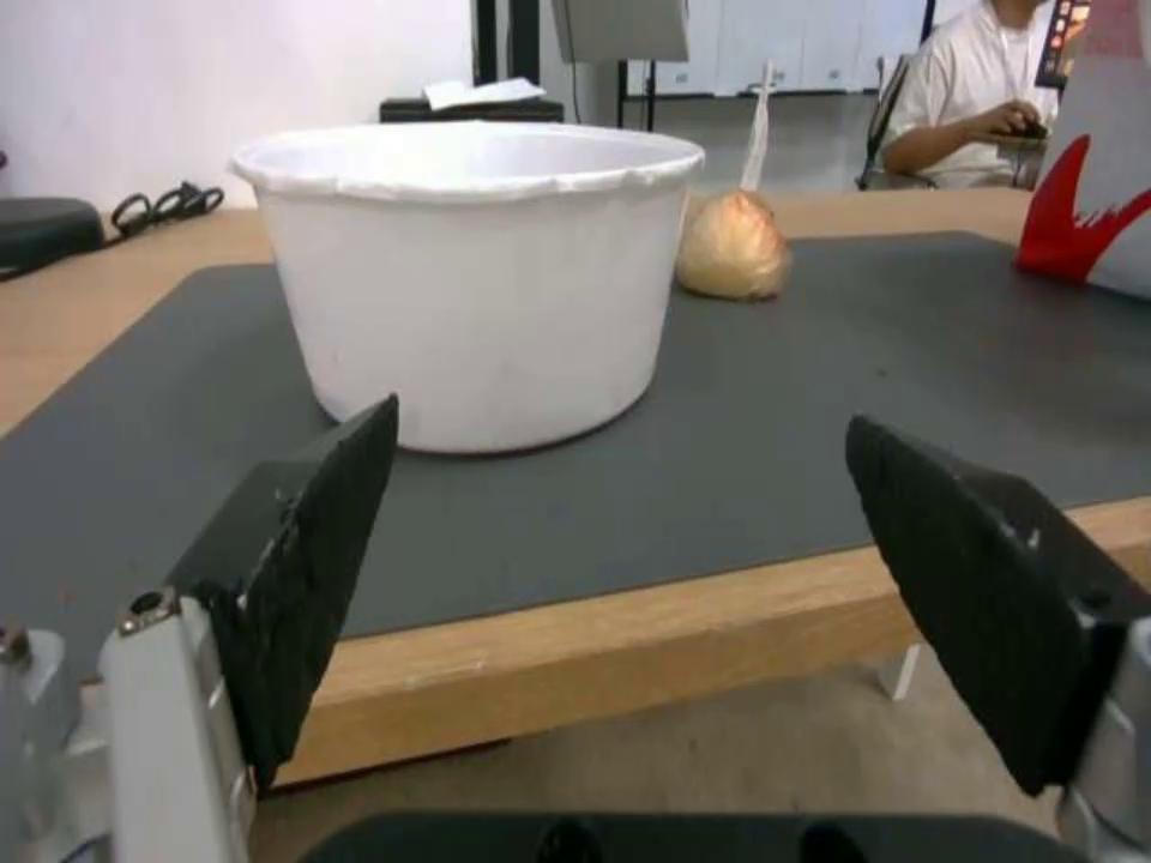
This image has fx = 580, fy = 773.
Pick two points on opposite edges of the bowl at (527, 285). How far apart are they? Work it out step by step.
Real span ≈ 18.3 cm
Edge pixels: (284, 292), (671, 282)
Span in pixels = √((671 − 284)² + (292 − 282)²) = 387 px
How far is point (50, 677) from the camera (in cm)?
7.1
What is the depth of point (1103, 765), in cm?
7.3
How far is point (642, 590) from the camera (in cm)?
21.4
